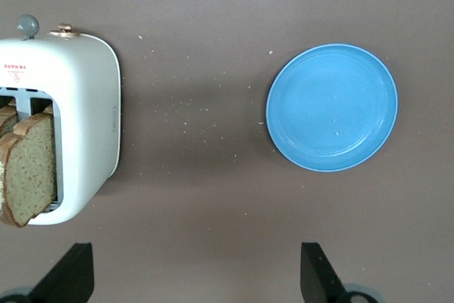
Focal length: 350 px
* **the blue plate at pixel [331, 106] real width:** 7.8 inches
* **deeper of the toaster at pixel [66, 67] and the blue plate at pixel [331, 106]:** the blue plate
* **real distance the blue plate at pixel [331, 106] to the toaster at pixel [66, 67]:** 14.9 inches
